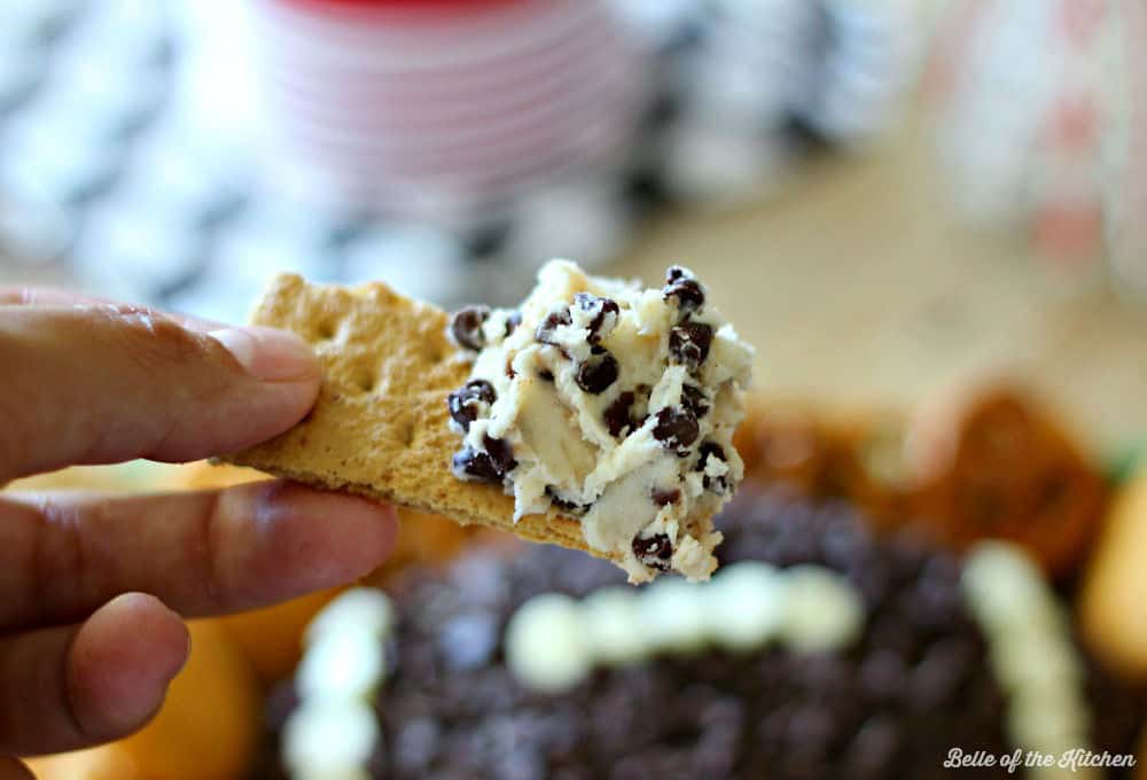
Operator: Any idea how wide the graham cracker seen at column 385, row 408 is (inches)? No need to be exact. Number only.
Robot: 1
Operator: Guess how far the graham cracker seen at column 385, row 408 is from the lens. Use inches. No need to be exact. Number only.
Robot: 9
